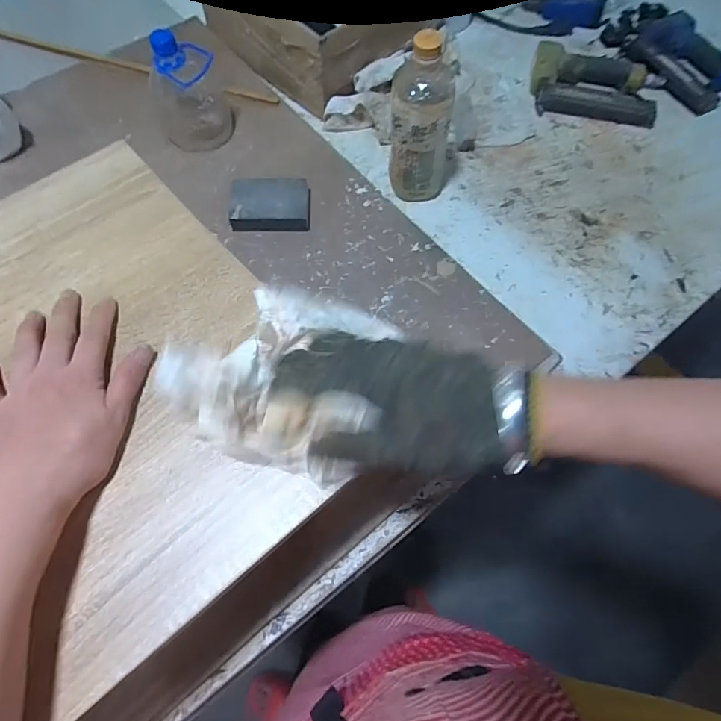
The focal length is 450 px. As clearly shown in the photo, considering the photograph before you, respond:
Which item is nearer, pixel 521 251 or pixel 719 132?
pixel 521 251

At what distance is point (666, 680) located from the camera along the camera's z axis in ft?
3.08

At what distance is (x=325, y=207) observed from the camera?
2.015 feet

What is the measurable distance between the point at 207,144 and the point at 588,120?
0.59 m

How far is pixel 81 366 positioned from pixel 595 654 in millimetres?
1237

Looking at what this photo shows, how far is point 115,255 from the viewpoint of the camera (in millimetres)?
389

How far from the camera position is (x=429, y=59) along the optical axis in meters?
0.47

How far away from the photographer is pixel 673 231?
608 mm

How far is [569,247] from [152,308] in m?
0.52

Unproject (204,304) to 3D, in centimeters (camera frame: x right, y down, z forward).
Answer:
(-12.5, -4.5, 36.4)

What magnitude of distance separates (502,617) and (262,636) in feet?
3.27

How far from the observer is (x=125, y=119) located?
0.68 m

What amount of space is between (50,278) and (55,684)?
0.29m

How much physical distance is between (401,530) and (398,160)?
0.45 meters

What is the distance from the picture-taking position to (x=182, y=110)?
0.64 metres

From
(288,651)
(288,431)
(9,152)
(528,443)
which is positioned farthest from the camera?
(288,651)

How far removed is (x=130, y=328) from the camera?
1.160 feet

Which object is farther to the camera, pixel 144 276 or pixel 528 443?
pixel 144 276

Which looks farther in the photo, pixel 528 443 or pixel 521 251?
pixel 521 251

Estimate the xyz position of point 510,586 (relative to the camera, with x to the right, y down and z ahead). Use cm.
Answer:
(39.7, 59.6, 119.6)

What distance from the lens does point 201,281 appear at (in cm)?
37.4

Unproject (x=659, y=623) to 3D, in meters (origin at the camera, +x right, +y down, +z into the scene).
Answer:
(0.627, 0.552, 0.950)

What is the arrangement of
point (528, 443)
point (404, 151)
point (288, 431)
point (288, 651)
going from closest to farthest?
point (528, 443)
point (288, 431)
point (404, 151)
point (288, 651)
